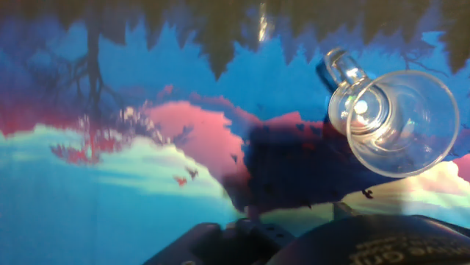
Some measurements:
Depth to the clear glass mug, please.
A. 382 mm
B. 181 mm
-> A. 382 mm
